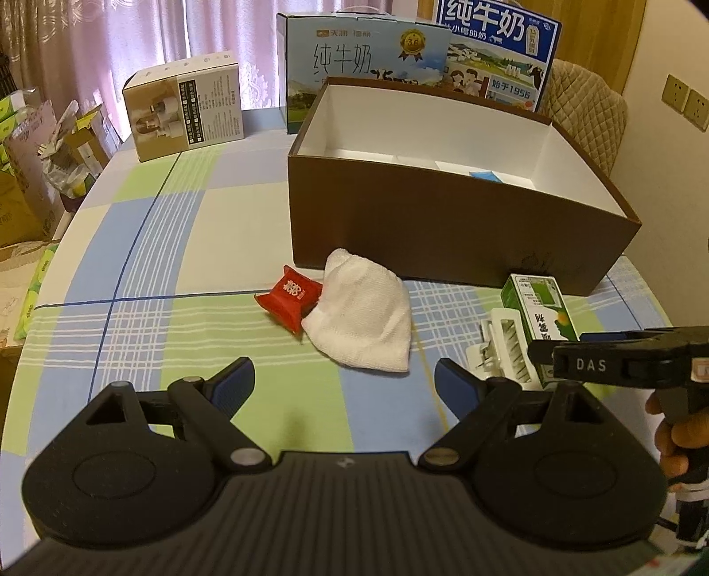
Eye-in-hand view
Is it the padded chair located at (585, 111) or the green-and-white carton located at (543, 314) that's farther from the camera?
the padded chair
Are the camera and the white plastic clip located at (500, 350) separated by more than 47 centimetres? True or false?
false
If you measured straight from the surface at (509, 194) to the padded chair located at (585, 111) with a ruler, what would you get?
70.0 centimetres
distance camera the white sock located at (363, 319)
24.2 centimetres
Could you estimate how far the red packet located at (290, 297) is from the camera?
26.3 centimetres
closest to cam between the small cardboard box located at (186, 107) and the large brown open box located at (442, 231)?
the large brown open box
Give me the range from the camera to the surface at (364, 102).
40.2 centimetres
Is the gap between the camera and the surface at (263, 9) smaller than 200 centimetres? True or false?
true
